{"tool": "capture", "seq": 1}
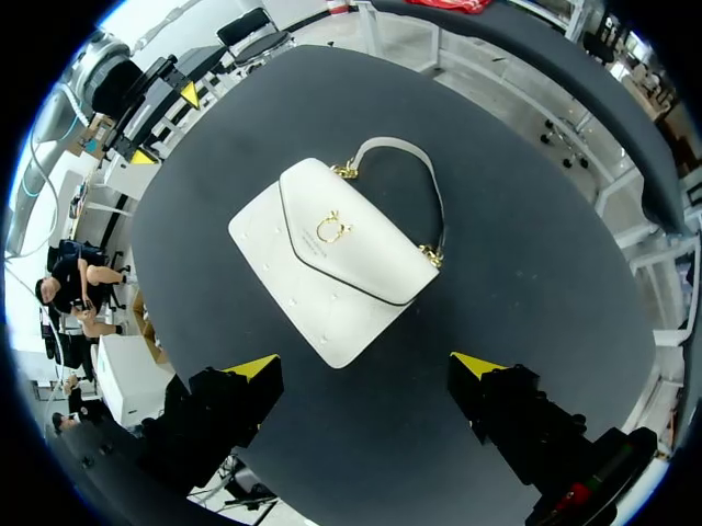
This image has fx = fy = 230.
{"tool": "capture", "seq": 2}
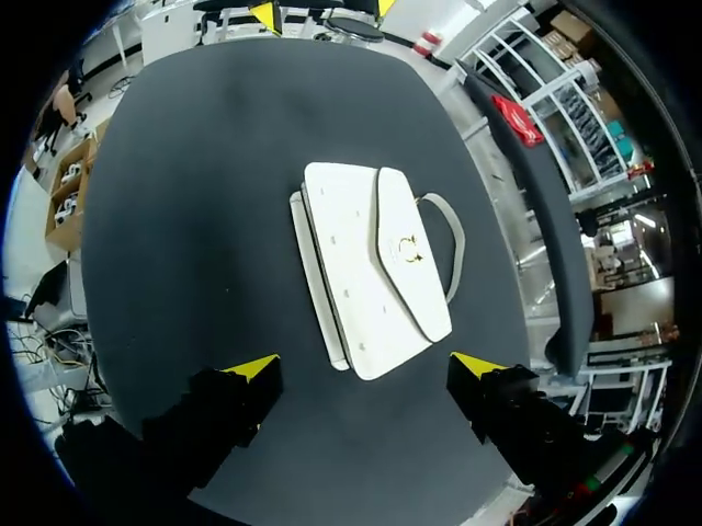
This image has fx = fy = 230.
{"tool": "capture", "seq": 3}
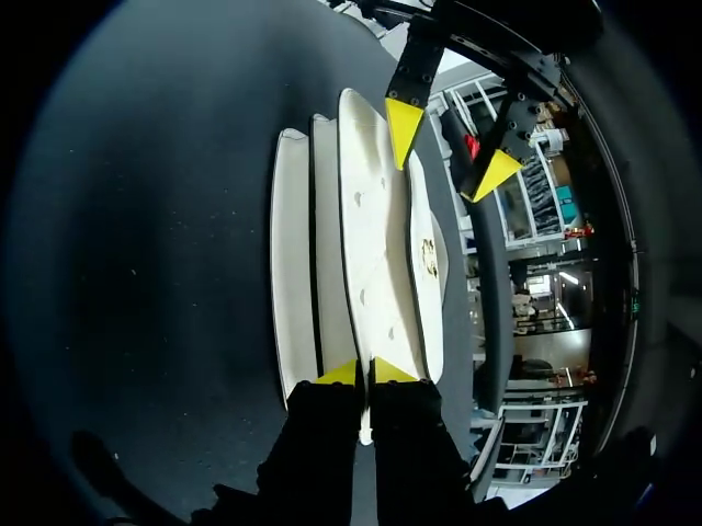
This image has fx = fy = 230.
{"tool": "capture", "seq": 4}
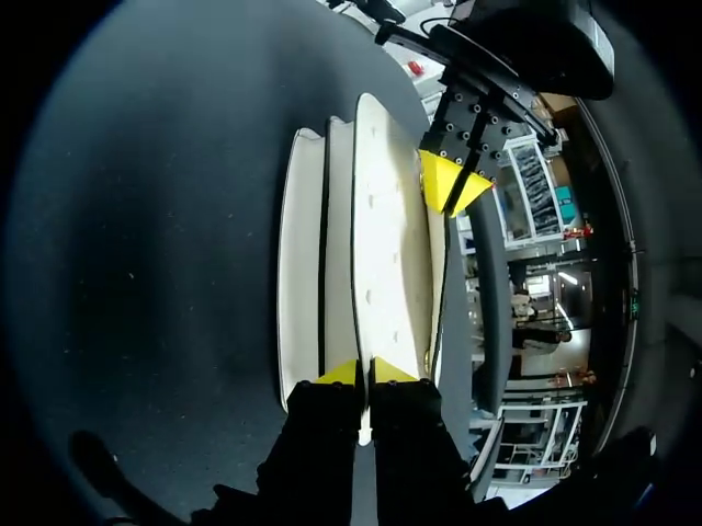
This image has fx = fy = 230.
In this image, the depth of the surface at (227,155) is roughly 0.114 meters.
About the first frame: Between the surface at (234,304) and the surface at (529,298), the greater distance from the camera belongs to the surface at (234,304).
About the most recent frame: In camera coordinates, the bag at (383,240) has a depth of 0.120 meters.
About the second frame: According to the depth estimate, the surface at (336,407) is 0.219 meters from the camera.
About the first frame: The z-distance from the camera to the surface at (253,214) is 0.228 meters.
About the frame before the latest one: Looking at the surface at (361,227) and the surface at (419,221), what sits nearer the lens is the surface at (361,227).
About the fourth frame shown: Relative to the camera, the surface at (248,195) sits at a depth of 0.125 meters.
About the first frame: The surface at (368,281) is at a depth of 0.197 meters.
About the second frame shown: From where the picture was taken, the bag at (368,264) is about 0.199 meters away.
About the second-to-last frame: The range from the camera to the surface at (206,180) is 0.103 meters.
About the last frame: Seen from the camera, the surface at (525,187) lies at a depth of 2.007 meters.
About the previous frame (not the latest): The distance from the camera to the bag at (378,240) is 0.118 meters.
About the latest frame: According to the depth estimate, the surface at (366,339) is 0.104 meters from the camera.
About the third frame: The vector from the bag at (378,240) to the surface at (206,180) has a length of 0.105 meters.
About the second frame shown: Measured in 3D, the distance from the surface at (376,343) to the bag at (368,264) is 0.068 meters.
